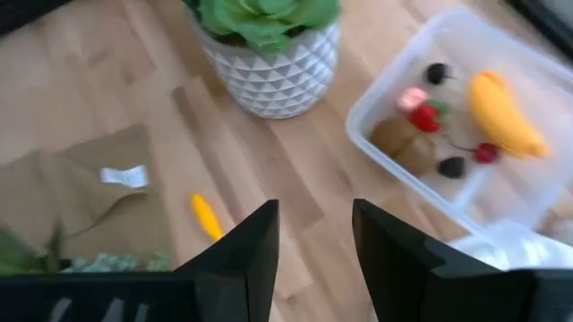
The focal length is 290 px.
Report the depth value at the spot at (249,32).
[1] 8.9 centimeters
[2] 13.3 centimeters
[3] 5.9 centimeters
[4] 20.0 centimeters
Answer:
4
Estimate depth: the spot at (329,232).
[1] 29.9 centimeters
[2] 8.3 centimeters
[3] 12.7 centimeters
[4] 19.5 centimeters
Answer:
1
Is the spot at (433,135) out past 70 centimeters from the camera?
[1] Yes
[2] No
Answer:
2
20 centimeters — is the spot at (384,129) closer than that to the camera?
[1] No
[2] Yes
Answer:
1
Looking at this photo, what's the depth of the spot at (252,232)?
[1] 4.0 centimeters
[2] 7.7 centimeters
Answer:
2
